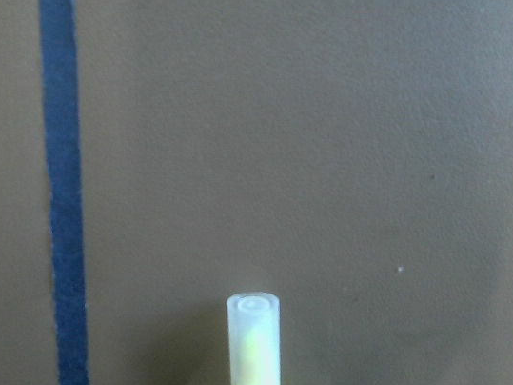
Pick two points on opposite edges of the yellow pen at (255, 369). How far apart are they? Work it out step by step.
True size ≈ 1.6 cm
Endpoints: (230, 370), (280, 369)
Size in the image = √((280 - 230)² + (370 - 369)²) = 50 px
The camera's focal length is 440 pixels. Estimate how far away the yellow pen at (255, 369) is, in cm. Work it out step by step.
Distance from the camera = focal length × true size / size in the image = 440 × 1.6 / 50 = 14.1 cm
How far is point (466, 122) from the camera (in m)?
0.128
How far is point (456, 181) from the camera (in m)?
0.132
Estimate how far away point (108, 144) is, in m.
0.128
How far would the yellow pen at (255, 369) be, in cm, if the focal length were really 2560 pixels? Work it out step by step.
Distance from the camera = focal length × true size / size in the image = 2560 × 1.6 / 50 = 81.9 cm
